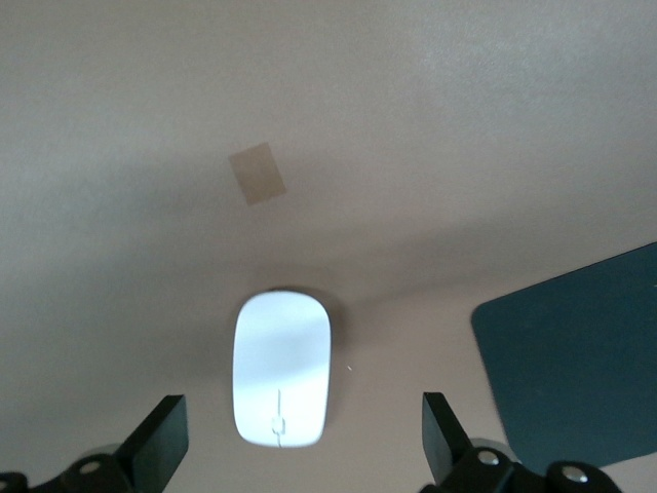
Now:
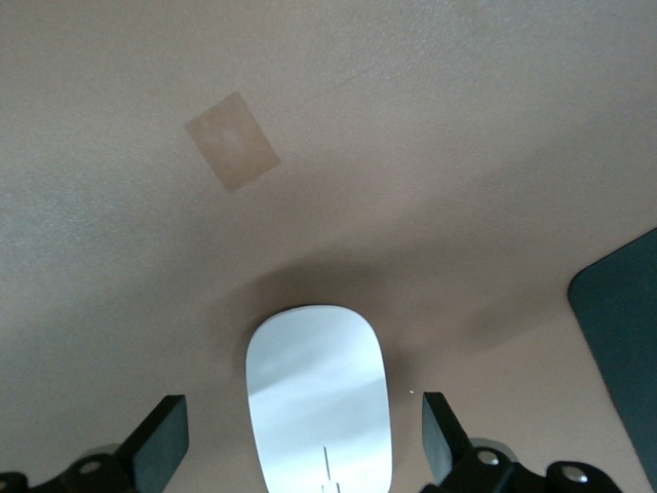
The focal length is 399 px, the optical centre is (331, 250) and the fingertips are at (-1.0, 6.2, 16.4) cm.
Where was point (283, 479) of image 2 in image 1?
[247, 406]
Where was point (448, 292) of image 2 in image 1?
[385, 300]
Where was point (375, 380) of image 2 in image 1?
[323, 351]
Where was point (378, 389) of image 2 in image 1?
[323, 357]
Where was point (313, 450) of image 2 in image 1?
[271, 389]
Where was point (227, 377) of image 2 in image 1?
[221, 330]
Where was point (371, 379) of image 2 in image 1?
[320, 349]
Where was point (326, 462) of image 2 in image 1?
[279, 401]
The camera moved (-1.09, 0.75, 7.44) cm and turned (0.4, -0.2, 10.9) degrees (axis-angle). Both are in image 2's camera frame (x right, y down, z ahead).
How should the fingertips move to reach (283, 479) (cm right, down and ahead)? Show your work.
Match in image 1: (247, 406)
Lens distortion: small
Without the rotation = (247, 406) rotated by (-0.4, 0.2, -10.9) degrees = (280, 422)
Shift in y = 422 − 479 = -57 px
Pixels from centre = 422 − 250 = 172 px
Depth = (focal length × move down − pixels from centre × move ahead) / shift = (399 × 0.75 − 172 × 7.44) / (-57) = (299.25 − 1279.68) / (-57) = -980.43 / (-57) = 17.2 cm
Right of the camera = (x − centre x) × depth / focal length = (283 − 331) × 17.2 / 399 = -2.1 cm
Down from the camera = (y − centre y) × depth / focal length = (479 − 250) × 17.2 / 399 = 9.9 cm
From the fingertips = (right, down, depth) − fingertips = (-2.1, 9.9, 17.2) − (-1.0, 6.2, 16.4) = (-1.1, 3.7, 0.8) cm
Between the fingers? no
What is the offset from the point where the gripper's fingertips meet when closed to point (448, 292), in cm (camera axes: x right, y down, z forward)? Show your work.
Match in image 1: (385, 300)
Lens distortion: small
Without the rotation = (385, 300) rotated by (-0.4, 0.2, -10.9) degrees = (395, 292)
Shift in x = 395 − 448 = -53 px
Pixels from centre = 395 − 331 = 64 px
Depth = (focal length × move right − pixels from centre × move ahead) / shift = (399 × (-1.09) − 64 × 7.44) / (-53) = (-434.91 − 476.16) / (-53) = -911.07 / (-53) = 17.2 cm
Right of the camera = (x − centre x) × depth / focal length = (448 − 331) × 17.2 / 399 = 5.0 cm
Down from the camera = (y − centre y) × depth / focal length = (292 − 250) × 17.2 / 399 = 1.8 cm
From the fingertips = (right, down, depth) − fingertips = (5.0, 1.8, 17.2) − (-1.0, 6.2, 16.4) = (6.0, -4.4, 0.8) cm
Between the fingers? no
